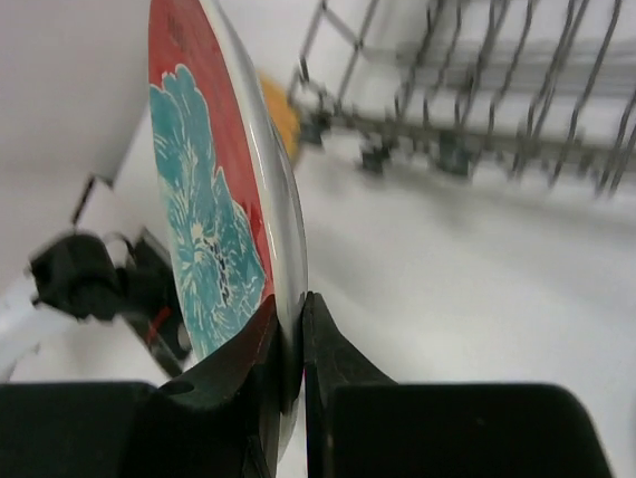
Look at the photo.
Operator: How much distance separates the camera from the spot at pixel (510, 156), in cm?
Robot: 33.4 cm
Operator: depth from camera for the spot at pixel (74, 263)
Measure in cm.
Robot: 44.3 cm
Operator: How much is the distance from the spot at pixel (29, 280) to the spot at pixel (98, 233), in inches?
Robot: 10.3 in
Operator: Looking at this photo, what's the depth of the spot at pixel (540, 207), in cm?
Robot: 31.1 cm
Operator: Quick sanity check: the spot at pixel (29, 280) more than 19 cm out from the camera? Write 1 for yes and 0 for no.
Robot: 1
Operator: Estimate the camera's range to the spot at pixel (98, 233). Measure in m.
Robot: 0.710 m
